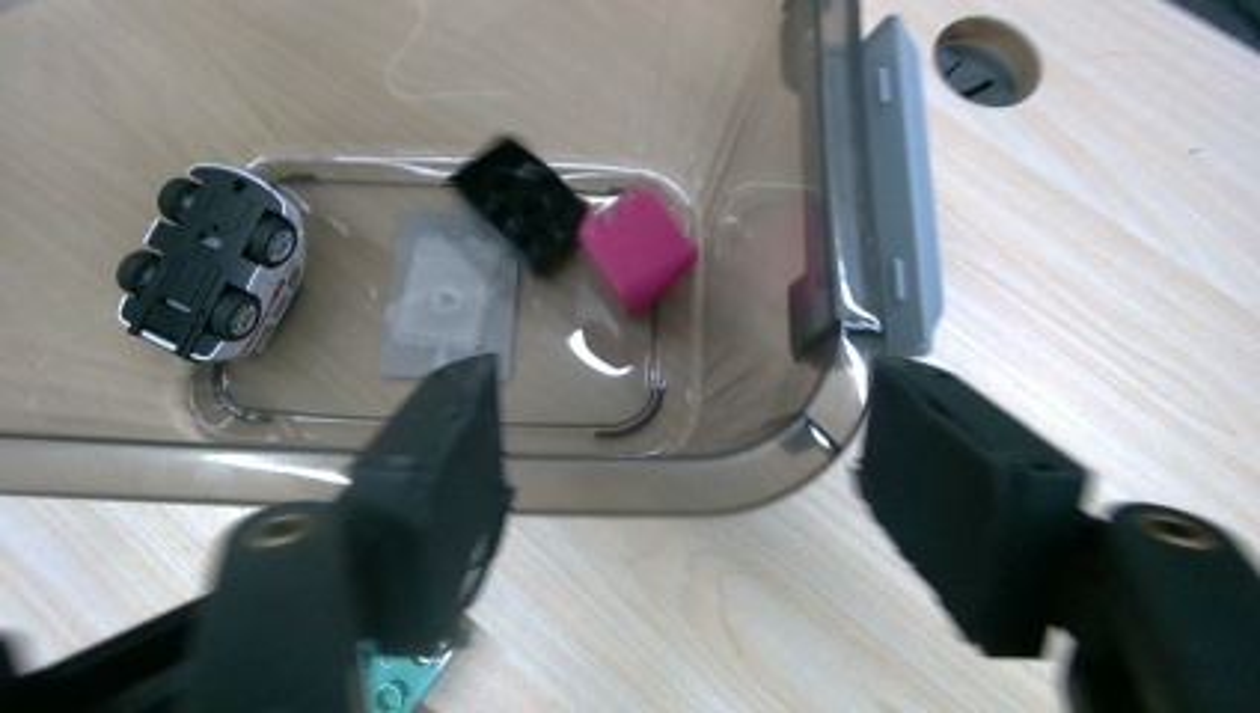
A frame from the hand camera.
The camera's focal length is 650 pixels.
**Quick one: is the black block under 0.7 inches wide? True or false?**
False.

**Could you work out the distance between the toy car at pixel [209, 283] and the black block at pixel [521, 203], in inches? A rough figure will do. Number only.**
4

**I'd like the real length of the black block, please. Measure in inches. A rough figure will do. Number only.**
2

